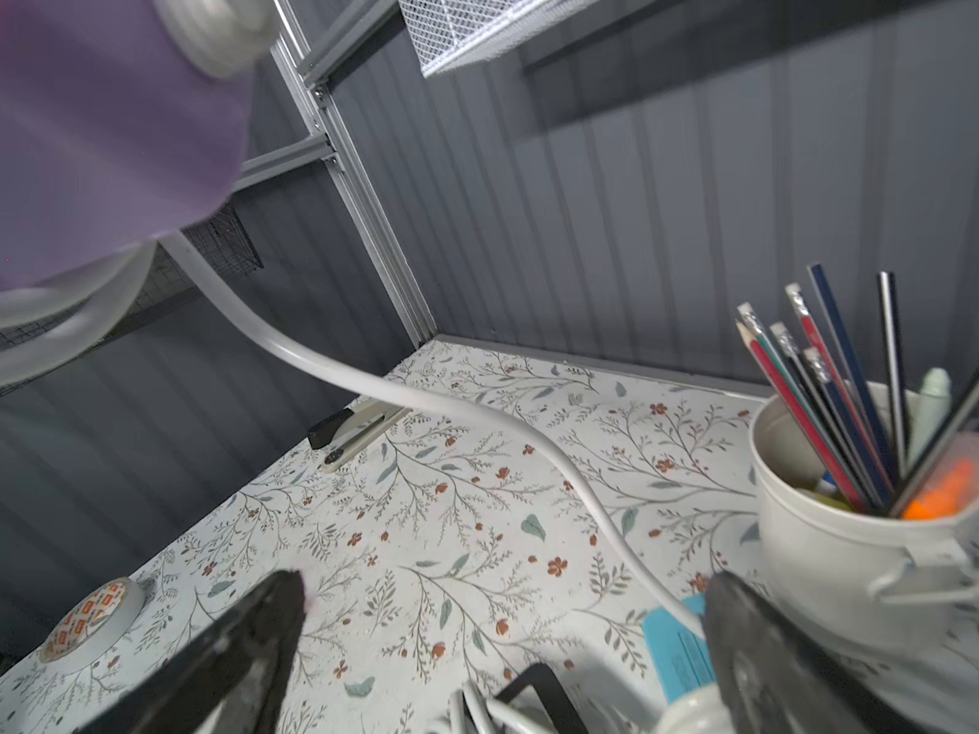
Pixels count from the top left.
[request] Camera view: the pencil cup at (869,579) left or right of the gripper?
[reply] right
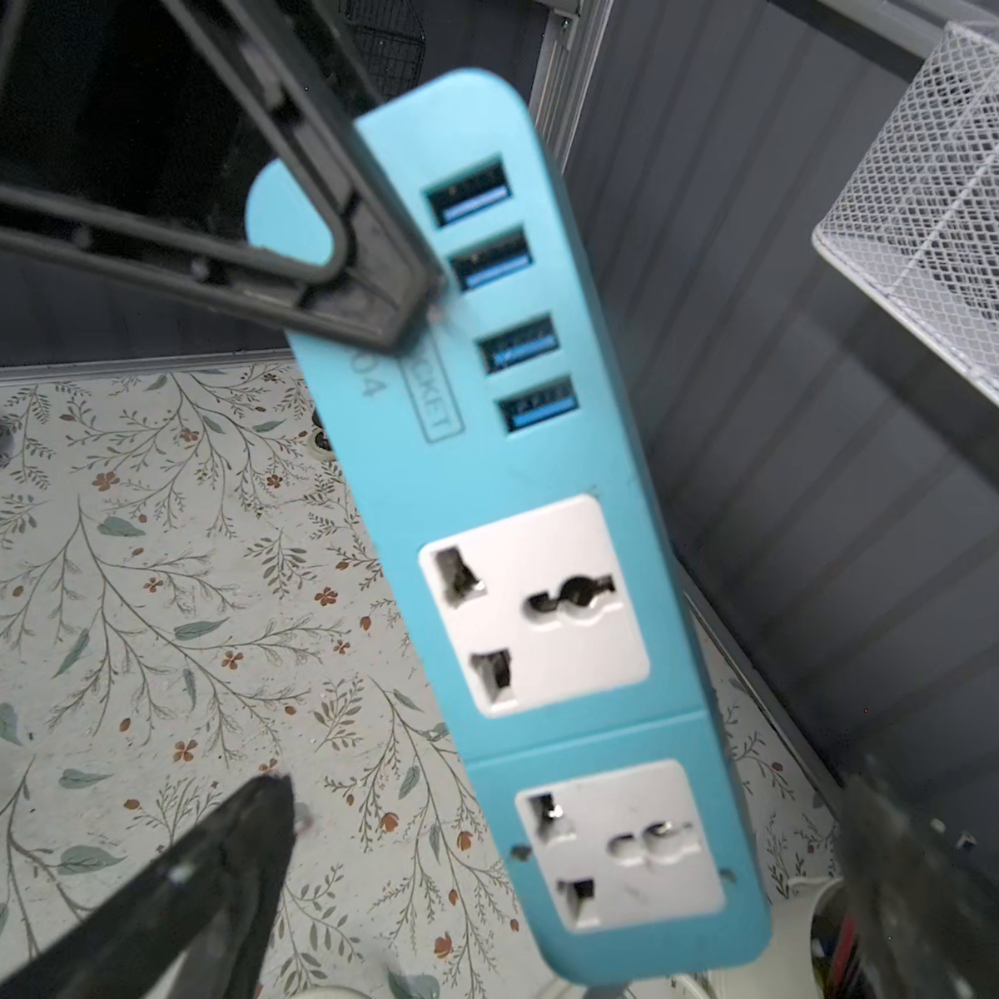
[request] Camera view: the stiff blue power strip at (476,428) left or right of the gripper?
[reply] left
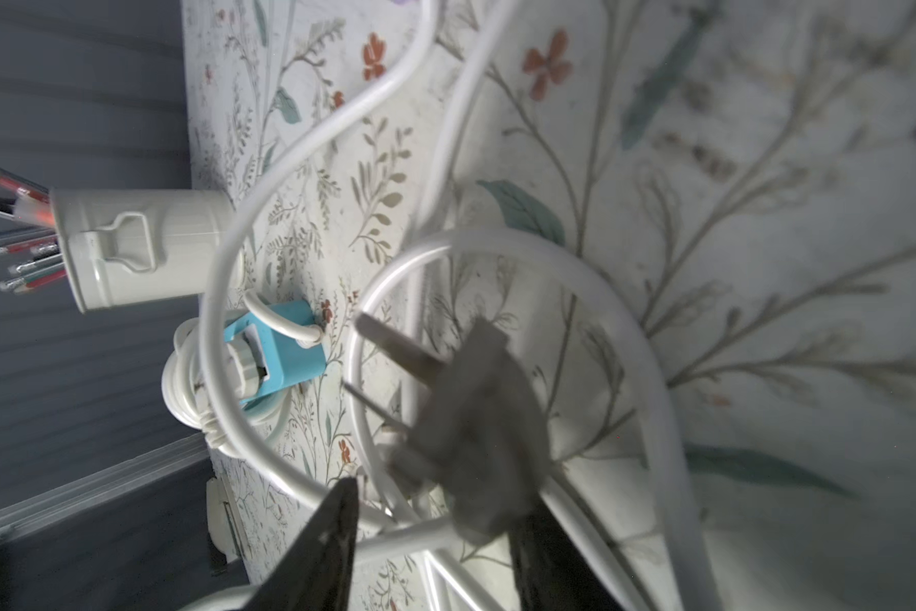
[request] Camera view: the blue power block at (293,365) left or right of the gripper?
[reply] left
